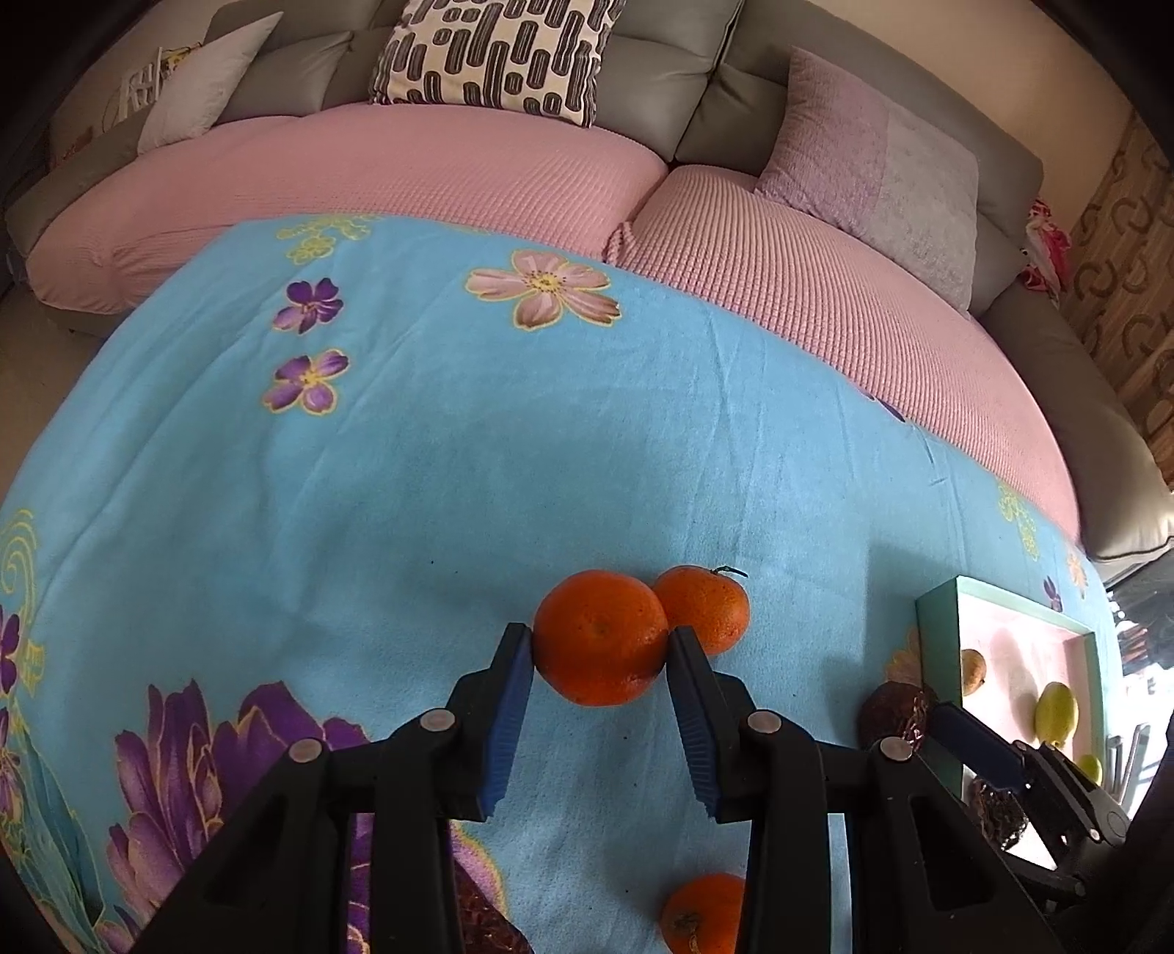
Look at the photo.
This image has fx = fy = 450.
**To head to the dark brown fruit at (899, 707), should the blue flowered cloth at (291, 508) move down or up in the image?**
down

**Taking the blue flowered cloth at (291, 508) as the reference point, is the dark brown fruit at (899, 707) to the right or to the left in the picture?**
right

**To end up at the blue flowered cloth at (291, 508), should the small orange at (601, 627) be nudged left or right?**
left

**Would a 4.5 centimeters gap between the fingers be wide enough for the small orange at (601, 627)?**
Yes

